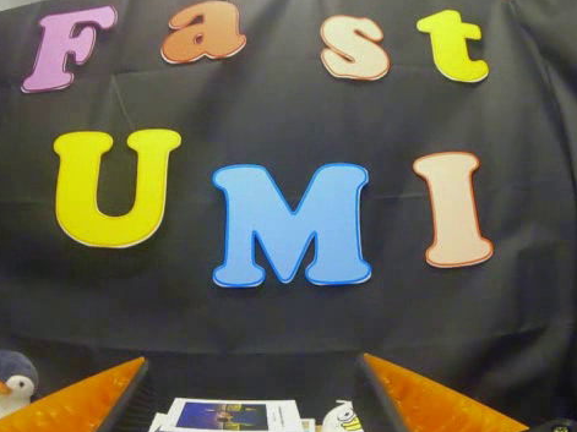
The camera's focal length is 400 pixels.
- How much is the distance from pixel (x=273, y=158) to the penguin plush @ (x=4, y=383)? A rough figure will do.
- about 80 centimetres
- Looking at this photo, is pixel (x=381, y=99) or the penguin plush @ (x=4, y=383) farther from where the picture was taken?
- pixel (x=381, y=99)
- How far off is pixel (x=210, y=31) from whoever took this picture? A rough figure will do.
- about 102 centimetres
- Tell me the distance between the camera and pixel (x=227, y=203). A rough figure will do.
- about 94 centimetres
- If I'm looking through this camera, how far away is pixel (x=422, y=327)? A rough figure will do.
- about 87 centimetres
- how far is pixel (x=72, y=65) from pixel (x=227, y=203) in real life
A rough figure will do.
- about 69 centimetres
- Depth estimate for pixel (x=273, y=158), please. A rough figure will do.
- about 96 centimetres
